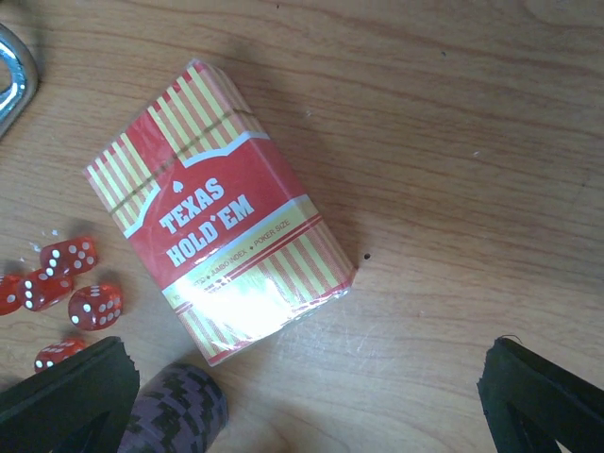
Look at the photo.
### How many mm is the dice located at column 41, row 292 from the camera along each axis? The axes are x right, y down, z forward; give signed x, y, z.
(-117, 30, 164)

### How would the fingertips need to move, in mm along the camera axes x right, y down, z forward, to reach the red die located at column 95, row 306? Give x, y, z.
(-90, 1, 63)

